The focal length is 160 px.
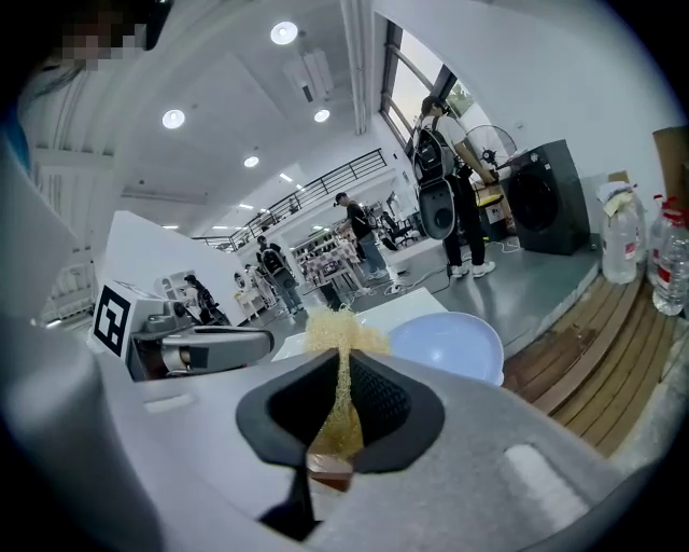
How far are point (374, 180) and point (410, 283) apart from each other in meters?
4.440

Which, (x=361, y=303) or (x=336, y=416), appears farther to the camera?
(x=361, y=303)

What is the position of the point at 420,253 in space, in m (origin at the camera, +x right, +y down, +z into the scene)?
(1.316, -0.307, 2.684)

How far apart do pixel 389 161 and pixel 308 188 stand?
9.503ft

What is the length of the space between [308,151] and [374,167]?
7.444 feet

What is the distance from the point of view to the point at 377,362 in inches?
3.14

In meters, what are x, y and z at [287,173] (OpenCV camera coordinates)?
(-1.944, -3.364, 4.915)

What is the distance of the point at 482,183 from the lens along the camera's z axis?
1702mm

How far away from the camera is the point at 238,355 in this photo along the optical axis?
0.392 ft

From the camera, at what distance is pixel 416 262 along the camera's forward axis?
2401 millimetres

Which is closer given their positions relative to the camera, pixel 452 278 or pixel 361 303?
pixel 452 278

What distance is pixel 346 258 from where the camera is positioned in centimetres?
201.0

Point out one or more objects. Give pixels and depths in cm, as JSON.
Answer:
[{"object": "sponge", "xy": [341, 328], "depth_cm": 11.7}, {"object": "plate", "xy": [447, 344], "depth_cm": 26.5}]

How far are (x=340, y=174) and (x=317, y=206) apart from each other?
1396mm

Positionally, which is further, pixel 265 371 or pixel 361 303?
pixel 361 303

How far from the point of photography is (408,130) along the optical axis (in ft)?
10.561

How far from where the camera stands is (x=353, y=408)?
0.312 ft

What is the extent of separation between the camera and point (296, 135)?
3.986 meters
